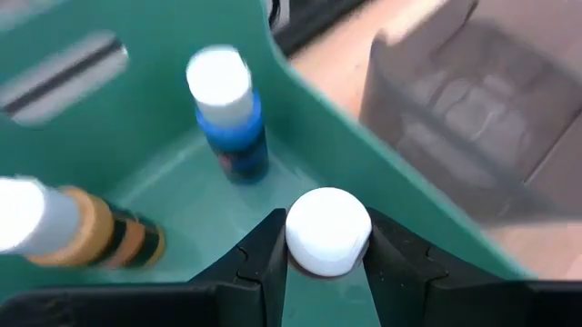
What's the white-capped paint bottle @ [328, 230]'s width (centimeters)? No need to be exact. 3
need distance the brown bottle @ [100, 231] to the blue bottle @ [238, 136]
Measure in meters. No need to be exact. 0.08
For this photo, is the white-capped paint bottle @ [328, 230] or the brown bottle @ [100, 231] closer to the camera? white-capped paint bottle
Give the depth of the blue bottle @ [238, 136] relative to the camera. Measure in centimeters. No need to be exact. 15
